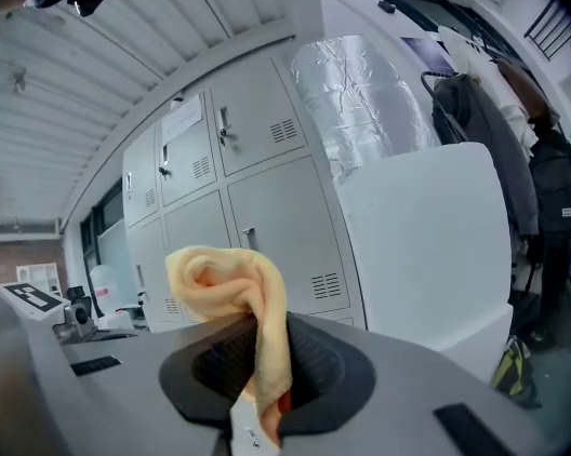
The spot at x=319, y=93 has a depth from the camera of 49.5 centimetres.
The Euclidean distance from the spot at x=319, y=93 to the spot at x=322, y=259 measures 57.3 centimetres.
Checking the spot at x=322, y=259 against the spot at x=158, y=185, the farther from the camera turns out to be the spot at x=158, y=185.
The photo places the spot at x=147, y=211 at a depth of 55.0 centimetres.
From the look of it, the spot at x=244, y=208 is 45.8 centimetres from the camera.
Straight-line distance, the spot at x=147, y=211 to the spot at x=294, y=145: 63.5 centimetres.
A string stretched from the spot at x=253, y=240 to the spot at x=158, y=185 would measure 47.7 centimetres.
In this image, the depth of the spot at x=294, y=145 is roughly 43.2 centimetres.
